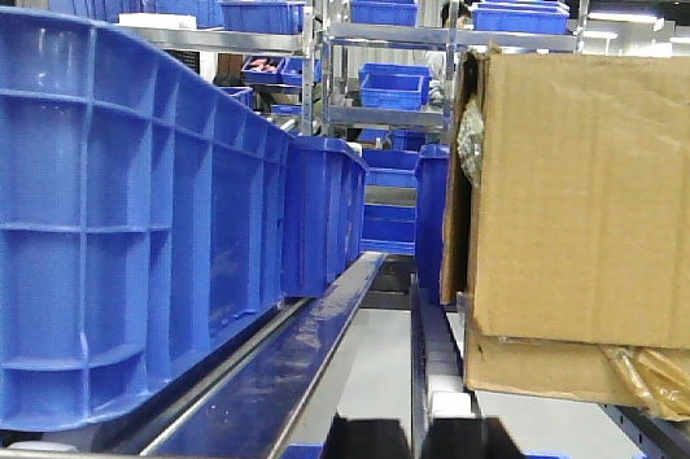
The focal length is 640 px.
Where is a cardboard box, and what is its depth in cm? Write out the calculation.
Pixel: (646, 210)
Endpoints: (634, 403), (642, 59)
Size in pixels = √((642 − 634)² + (403 − 59)²) = 344 px
True size ≈ 18.8 cm
Distance from the camera = focal length × true size / size in pixels = 640 × 18.8 / 344 = 35.0 cm
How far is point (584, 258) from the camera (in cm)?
35.7
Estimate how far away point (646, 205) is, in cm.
35.1
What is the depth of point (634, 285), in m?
0.357
